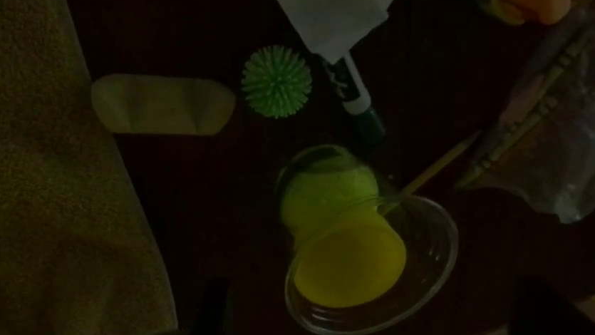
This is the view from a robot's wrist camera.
(1) Tell me if the spiky green ball at [277, 72] would slide into a 9 centimetres opening without touching the sides. Reply YES or NO.
Solution: YES.
